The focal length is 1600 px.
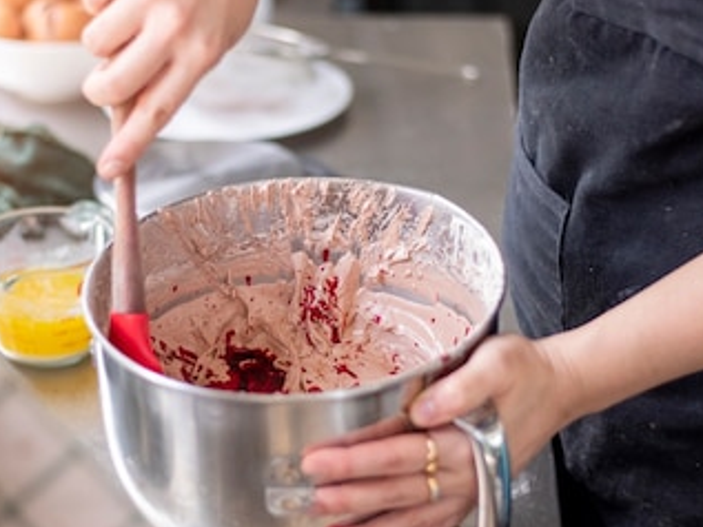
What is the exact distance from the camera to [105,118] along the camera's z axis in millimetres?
1778

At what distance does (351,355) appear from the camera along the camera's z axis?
3.76ft

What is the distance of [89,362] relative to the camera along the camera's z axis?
1319 millimetres

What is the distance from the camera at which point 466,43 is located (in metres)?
2.05

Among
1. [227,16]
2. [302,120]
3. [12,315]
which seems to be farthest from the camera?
[302,120]

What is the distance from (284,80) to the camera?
6.00ft

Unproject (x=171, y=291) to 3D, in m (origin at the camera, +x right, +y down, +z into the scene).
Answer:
(-0.13, 0.02, 1.13)

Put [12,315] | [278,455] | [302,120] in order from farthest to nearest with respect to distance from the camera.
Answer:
[302,120]
[12,315]
[278,455]

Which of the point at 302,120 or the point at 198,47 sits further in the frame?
the point at 302,120

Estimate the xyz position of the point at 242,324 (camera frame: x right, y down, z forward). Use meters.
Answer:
(-0.08, 0.04, 1.15)

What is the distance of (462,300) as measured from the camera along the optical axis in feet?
3.62

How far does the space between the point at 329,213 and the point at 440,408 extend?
27 cm

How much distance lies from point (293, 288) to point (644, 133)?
274 millimetres

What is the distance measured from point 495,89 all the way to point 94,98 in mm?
942

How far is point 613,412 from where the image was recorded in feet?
4.04

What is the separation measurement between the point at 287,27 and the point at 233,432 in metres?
1.22

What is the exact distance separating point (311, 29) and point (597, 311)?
0.91 meters

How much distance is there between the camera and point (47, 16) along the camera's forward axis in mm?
1745

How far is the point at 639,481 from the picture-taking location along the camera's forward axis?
1249 millimetres

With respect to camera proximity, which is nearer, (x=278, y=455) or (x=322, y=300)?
(x=278, y=455)

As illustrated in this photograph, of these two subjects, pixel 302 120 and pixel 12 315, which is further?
pixel 302 120

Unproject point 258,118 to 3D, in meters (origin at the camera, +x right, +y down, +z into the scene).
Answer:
(-0.10, -0.16, 1.74)
